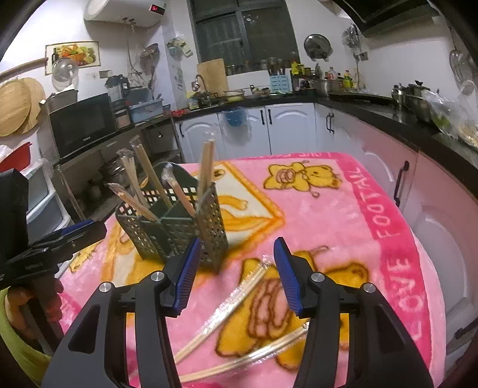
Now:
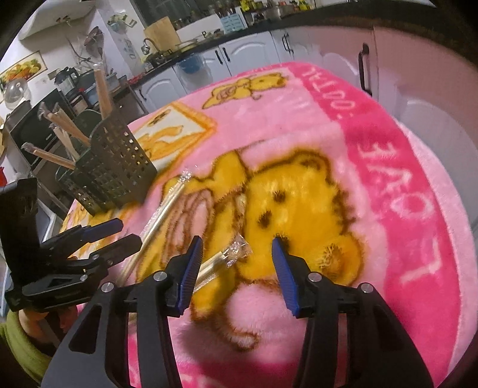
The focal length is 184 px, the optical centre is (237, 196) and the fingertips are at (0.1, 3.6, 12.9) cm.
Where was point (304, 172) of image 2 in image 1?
[353, 277]
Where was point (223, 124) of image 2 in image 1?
[290, 217]
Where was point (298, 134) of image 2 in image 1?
[352, 249]
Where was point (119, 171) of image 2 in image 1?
[208, 243]
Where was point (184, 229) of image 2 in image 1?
[268, 307]
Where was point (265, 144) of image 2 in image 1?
[330, 253]
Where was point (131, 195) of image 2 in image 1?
[210, 264]
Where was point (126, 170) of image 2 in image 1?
[212, 243]
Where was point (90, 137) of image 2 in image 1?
[196, 209]
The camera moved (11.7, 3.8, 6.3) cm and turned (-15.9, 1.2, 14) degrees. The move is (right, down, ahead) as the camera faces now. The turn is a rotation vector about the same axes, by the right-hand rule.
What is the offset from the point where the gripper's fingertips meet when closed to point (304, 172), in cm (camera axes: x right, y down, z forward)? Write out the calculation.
Match in image 1: (353, 277)
Lens distortion: too large to triangulate
Depth by eye ≈ 16.8 cm
Right of the camera ≈ 6.5 cm
Down from the camera ≈ -2.3 cm
From the fingertips = (right, down, depth) - fingertips = (6.5, -2.3, 16.8) - (0.1, 3.6, 12.9) = (6.4, -5.9, 3.9) cm
Is that point where the fingertips would close? no
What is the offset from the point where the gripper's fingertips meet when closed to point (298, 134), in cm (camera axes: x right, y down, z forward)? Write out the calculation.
Match in image 1: (352, 249)
Lens distortion: too large to triangulate
Depth by eye ≈ 18.6 cm
Right of the camera ≈ 6.7 cm
Down from the camera ≈ -6.8 cm
From the fingertips = (right, down, depth) - fingertips = (6.7, -6.8, 18.6) - (0.1, 3.6, 12.9) = (6.6, -10.4, 5.7) cm
Is that point where the fingertips would close? no
